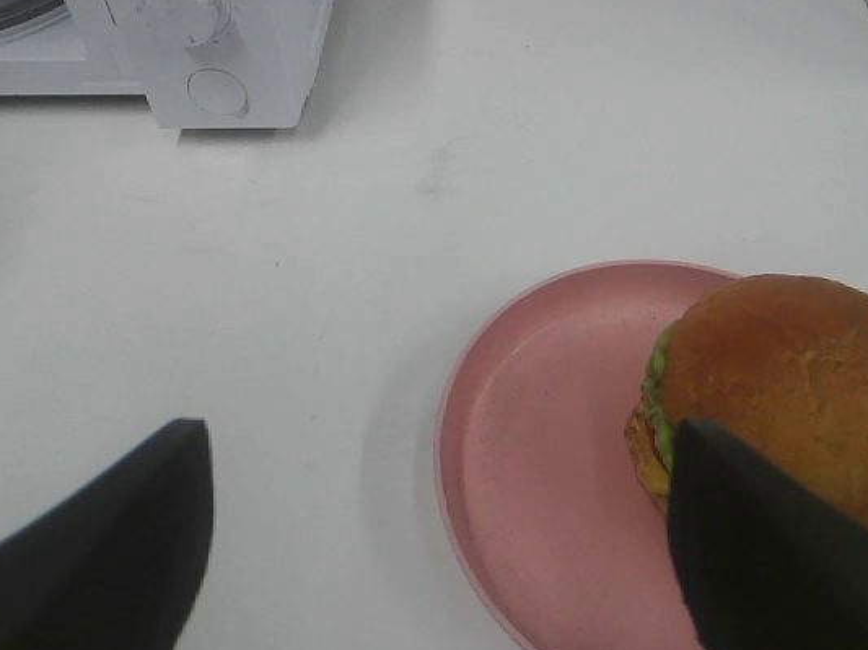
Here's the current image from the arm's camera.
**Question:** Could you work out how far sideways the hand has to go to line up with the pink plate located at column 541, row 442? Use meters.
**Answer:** Should be 0.051 m to the right.

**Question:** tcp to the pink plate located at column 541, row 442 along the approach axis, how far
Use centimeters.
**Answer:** 22.2 cm ahead.

